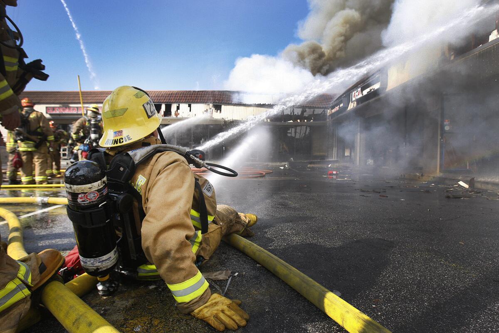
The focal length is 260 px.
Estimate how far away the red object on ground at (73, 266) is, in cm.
175.0
